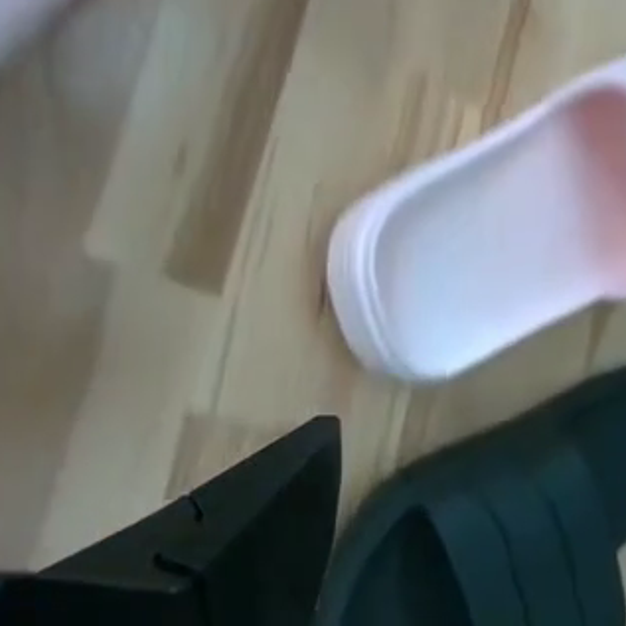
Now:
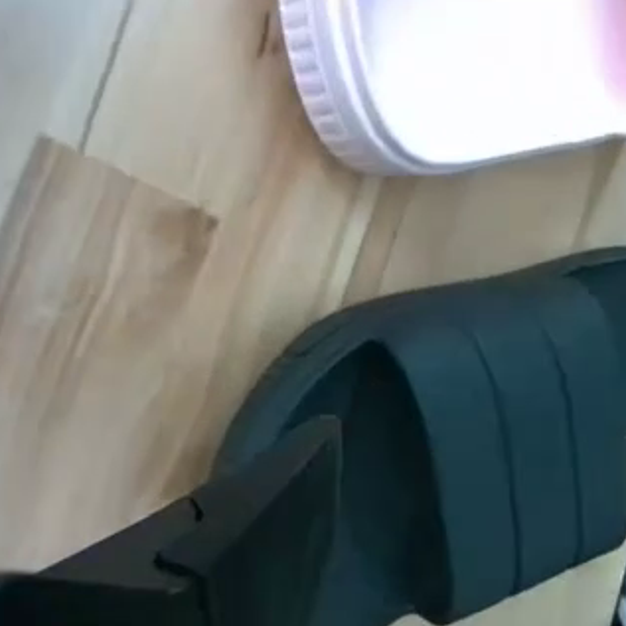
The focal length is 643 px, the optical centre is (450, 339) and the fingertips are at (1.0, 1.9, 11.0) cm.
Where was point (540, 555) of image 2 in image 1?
out of view
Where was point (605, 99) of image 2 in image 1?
[591, 269]
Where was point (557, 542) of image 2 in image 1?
out of view
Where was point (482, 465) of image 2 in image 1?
[502, 592]
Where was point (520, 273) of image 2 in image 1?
[535, 413]
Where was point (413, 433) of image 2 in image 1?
[447, 576]
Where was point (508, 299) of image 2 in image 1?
[515, 463]
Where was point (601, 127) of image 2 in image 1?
[591, 293]
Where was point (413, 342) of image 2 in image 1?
[444, 508]
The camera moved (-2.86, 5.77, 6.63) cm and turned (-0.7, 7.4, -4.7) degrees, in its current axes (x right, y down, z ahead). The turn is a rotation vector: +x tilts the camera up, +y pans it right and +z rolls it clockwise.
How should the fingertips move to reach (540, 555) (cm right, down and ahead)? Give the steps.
In image 1: out of view, so can't triangulate
Depth ≈ 19.3 cm
Right of the camera = (x - centre x) · depth / focal length = (540 - 450) · 19.3 / 643 = 2.7 cm
Down from the camera = (y - centre y) · depth / focal length = (555 - 339) · 19.3 / 643 = 6.5 cm
Offset = (right, down, depth) - fingertips = (2.7, 6.5, 19.3) - (1.0, 1.9, 11.0) = (1.7, 4.6, 8.3) cm
Would closing now pinch that exact spot? no
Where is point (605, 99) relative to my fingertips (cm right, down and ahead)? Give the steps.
In image 1: (591, 269)
Lens distortion: small
Without the rotation = (591, 269) rotated by (0.7, -7.4, 4.7) degrees = (512, 271)
Disparity in y = 271 - 99 = 172 px
Pixels from centre = 271 - 339 = -68 px
Depth = (focal length · move down - pixels from centre · move ahead) / disparity = (643 · 5.77 - (-68) · 6.63) / 172 = (3710.11 - (-450.84)) / 172 = 4160.95 / 172 = 24.2 cm
Right of the camera = (x - centre x) · depth / focal length = (605 - 450) · 24.2 / 643 = 5.8 cm
Down from the camera = (y - centre y) · depth / focal length = (99 - 339) · 24.2 / 643 = -9.0 cm
Offset = (right, down, depth) - fingertips = (5.8, -9.0, 24.2) - (1.0, 1.9, 11.0) = (4.8, -10.9, 13.2) cm
Would closing now pinch that exact spot? no
